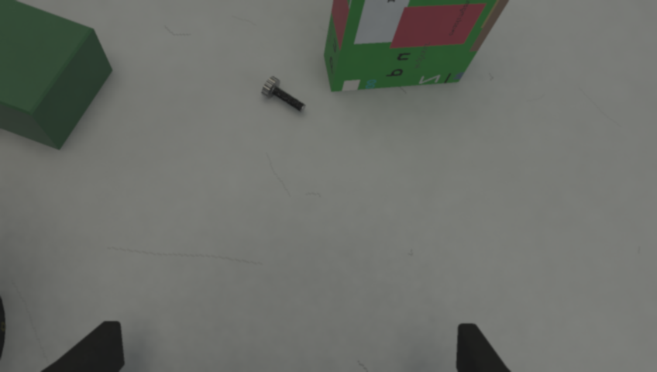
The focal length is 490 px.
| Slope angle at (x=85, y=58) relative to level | 90 degrees |
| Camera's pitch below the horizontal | 66 degrees |
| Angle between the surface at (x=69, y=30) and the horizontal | 0 degrees |
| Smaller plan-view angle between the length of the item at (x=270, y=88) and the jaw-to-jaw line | 33 degrees |
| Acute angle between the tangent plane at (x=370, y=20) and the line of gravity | 0 degrees |
